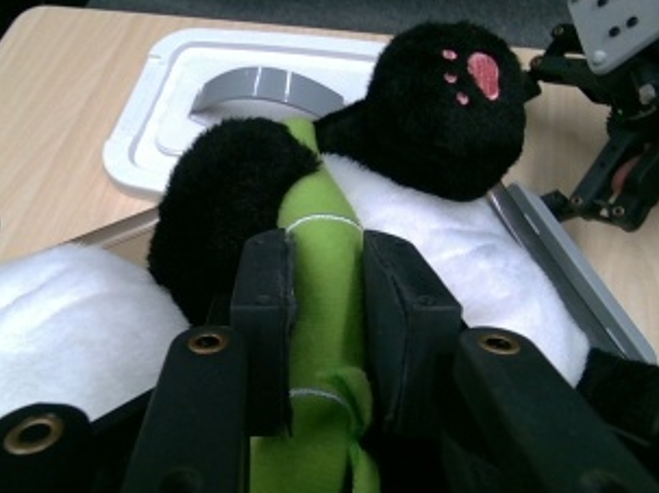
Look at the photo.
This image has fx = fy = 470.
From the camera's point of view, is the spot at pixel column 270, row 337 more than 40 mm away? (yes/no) yes
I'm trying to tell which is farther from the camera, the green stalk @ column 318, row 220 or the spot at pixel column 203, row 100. The spot at pixel column 203, row 100 is farther.
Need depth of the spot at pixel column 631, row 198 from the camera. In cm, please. Maybe 26 cm.
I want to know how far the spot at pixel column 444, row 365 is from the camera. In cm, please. 8 cm.
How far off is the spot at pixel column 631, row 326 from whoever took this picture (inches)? Roughly 7 in from the viewpoint.
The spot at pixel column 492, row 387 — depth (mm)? 63 mm or so.
